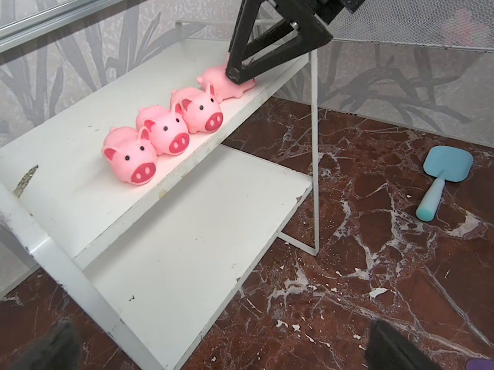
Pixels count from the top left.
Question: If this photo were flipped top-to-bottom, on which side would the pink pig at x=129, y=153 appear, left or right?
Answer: left

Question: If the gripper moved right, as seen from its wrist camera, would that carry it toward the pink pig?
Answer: no

